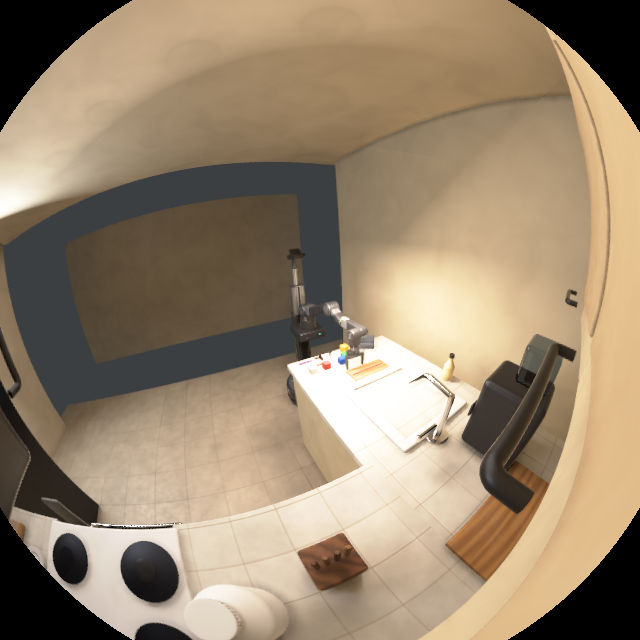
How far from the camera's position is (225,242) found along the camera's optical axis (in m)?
3.884

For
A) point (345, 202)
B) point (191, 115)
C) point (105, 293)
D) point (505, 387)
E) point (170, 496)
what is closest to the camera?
point (505, 387)

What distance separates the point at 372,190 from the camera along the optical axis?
1.866m

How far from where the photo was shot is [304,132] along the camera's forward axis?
1414 millimetres

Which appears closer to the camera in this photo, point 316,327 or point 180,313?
point 316,327

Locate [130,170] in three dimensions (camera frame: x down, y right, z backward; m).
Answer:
(-1.383, -1.753, -1.194)

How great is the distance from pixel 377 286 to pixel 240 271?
119.00 inches

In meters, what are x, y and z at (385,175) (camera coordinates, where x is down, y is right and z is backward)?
(-1.295, 0.587, -1.655)

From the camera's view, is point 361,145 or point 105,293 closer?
point 361,145

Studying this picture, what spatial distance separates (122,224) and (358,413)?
15.924 ft

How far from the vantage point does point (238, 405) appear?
7.806ft

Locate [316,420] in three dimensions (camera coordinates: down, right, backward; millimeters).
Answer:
(620, -22, -1285)

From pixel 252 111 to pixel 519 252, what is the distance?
1880 mm

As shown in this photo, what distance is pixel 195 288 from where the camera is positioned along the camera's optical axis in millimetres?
3882

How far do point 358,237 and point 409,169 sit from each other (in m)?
0.967

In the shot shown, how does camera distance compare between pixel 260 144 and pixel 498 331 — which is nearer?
pixel 498 331

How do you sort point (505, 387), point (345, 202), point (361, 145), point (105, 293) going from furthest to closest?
point (105, 293) → point (345, 202) → point (361, 145) → point (505, 387)

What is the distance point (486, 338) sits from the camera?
1.213m

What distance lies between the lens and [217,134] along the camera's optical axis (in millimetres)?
1183

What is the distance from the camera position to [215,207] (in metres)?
3.566

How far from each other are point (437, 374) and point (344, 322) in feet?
2.383

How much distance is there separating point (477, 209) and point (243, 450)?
2.682 metres

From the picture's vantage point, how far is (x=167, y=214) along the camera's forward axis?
3.175m
